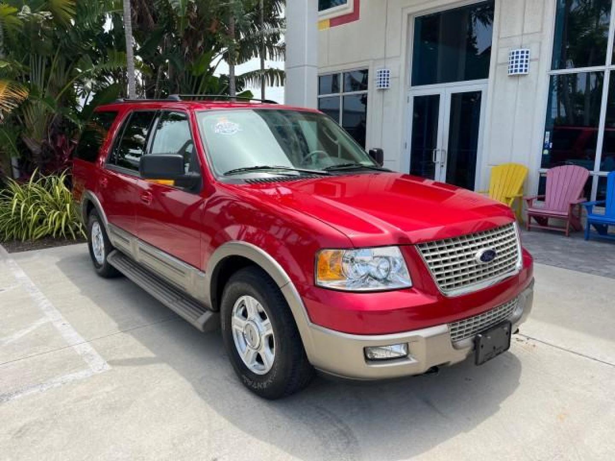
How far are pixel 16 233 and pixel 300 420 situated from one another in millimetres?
6641

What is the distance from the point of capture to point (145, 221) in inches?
165

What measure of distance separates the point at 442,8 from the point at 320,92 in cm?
411

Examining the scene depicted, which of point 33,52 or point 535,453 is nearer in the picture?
point 535,453

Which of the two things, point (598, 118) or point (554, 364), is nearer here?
point (554, 364)

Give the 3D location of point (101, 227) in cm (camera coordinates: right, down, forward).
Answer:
(-224, -3, 530)

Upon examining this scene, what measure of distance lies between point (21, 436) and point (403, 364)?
7.03 feet

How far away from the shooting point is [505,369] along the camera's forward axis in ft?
11.3

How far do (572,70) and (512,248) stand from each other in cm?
641

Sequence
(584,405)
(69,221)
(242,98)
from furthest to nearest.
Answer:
1. (69,221)
2. (242,98)
3. (584,405)

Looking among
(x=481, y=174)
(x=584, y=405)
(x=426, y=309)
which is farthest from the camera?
(x=481, y=174)

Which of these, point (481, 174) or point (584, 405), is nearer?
point (584, 405)

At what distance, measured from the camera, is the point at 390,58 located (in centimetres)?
1065

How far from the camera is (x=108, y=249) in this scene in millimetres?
5238

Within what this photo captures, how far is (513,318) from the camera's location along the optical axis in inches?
118

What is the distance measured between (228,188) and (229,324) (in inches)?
35.3

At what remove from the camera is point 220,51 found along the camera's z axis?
39.0 feet

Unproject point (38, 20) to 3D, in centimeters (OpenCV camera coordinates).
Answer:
(-414, -324, 751)

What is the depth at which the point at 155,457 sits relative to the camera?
254 cm

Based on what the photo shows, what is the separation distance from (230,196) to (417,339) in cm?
147

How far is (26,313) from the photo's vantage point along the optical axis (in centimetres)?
453

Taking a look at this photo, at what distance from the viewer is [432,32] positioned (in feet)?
33.3

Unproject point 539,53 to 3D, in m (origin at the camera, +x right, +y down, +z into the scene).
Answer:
(3.89, -2.97, 8.20)
